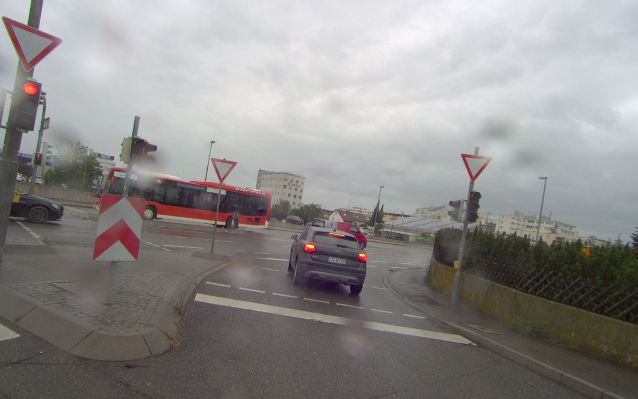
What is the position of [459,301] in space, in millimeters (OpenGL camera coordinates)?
(4117, -2875, -10411)

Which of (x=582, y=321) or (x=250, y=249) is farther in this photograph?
(x=250, y=249)

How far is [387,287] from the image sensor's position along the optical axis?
38.1 feet

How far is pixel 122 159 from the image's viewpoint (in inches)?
328

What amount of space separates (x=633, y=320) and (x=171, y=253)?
35.1 ft

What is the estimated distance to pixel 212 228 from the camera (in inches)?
899

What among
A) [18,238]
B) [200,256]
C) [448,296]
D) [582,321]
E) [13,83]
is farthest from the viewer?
[448,296]

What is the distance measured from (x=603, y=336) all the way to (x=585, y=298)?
0.71 m

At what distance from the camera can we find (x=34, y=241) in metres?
8.00

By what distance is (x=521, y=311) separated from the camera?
7.73 metres

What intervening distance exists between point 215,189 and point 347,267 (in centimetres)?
1892

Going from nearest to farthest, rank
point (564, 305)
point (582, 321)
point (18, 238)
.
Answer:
1. point (582, 321)
2. point (564, 305)
3. point (18, 238)

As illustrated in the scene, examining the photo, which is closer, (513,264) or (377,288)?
(513,264)

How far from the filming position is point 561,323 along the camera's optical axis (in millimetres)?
6910

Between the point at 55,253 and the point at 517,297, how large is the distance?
10.3m

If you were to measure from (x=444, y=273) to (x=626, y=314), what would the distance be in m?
6.10

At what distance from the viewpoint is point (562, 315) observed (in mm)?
6923

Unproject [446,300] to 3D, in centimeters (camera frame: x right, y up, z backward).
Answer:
(380, -288, -1057)

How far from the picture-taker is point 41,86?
618 centimetres

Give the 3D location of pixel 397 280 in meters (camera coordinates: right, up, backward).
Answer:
(2.94, -2.96, -13.41)

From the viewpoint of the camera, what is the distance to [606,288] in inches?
261

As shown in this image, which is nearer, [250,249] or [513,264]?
[513,264]

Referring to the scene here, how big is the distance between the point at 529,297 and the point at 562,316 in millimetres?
753
